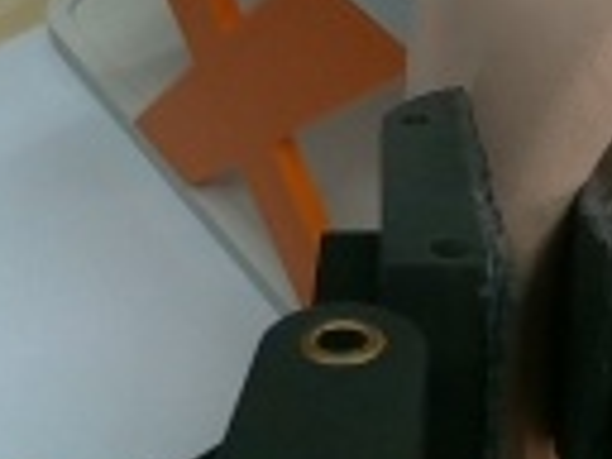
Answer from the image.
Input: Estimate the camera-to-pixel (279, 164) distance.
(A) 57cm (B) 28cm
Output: B
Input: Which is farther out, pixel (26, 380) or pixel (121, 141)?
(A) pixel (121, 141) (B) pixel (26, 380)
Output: A
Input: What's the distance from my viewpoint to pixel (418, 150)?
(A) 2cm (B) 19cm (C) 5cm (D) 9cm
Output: D
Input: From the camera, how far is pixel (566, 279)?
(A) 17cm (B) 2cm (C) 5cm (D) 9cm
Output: D
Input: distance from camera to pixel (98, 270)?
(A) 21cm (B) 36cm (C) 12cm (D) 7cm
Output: B
